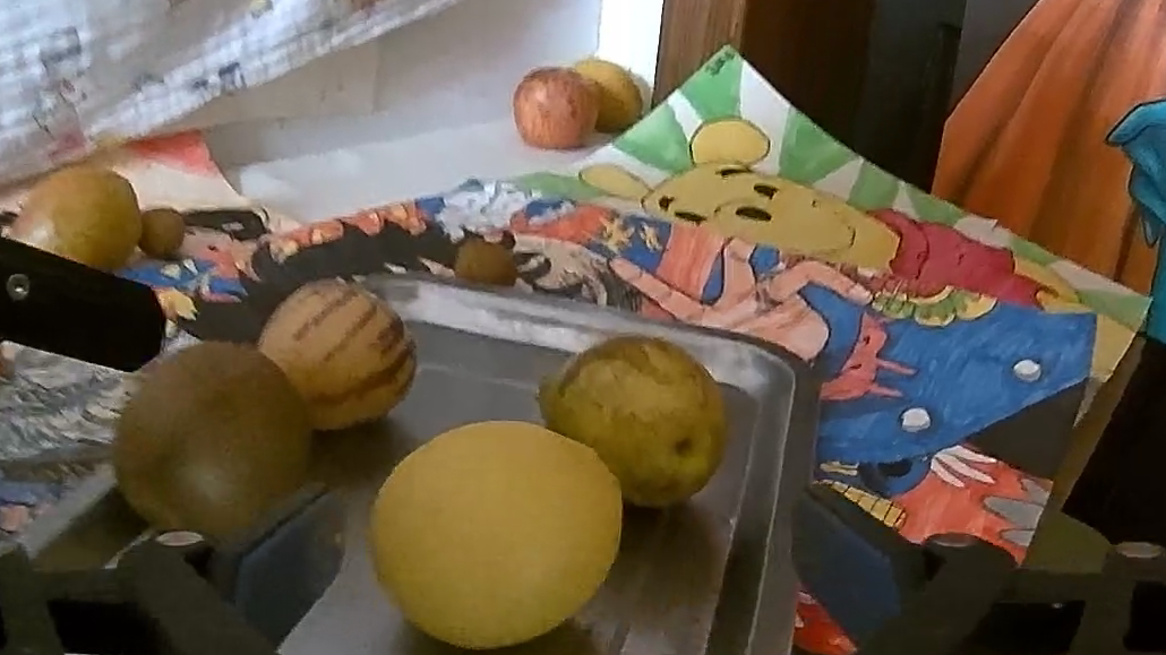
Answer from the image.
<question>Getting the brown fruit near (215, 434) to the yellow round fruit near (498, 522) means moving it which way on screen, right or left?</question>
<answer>Right</answer>
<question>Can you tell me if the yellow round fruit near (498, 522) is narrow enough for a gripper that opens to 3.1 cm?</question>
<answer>No</answer>
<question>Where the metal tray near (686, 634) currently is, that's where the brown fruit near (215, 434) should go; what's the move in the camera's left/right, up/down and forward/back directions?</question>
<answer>Right: 12.7 cm, down: 5.2 cm, back: 0.3 cm</answer>
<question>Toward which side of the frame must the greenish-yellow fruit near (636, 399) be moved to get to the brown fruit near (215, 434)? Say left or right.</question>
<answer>Left</answer>
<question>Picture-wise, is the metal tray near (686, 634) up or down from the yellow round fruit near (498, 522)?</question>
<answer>Down</answer>
